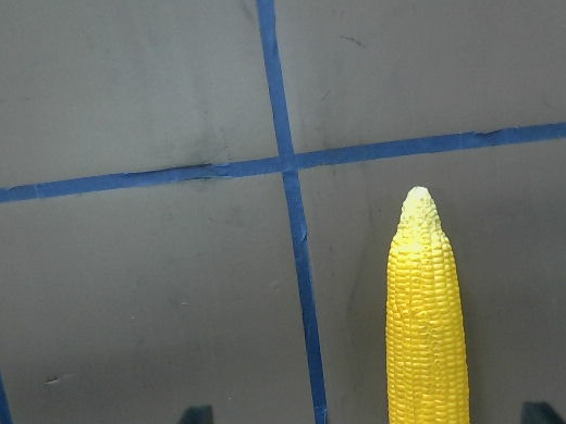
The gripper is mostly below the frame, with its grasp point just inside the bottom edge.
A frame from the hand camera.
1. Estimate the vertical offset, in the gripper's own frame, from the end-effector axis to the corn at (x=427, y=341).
Go 2.0 cm down.
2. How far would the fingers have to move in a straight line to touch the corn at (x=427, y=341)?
Estimated at 14.7 cm.
